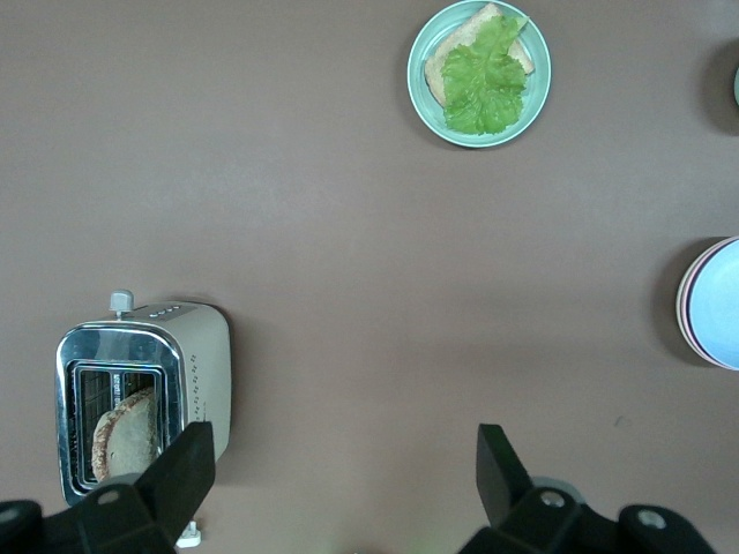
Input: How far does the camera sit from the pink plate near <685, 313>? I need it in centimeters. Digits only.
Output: 62.0
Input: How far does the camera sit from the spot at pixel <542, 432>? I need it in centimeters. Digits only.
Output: 69.0
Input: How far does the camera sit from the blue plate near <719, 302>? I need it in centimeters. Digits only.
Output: 62.0
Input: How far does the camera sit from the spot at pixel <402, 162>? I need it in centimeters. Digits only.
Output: 64.9
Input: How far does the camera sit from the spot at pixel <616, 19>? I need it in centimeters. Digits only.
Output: 62.1
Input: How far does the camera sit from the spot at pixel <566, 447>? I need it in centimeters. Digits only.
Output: 69.2
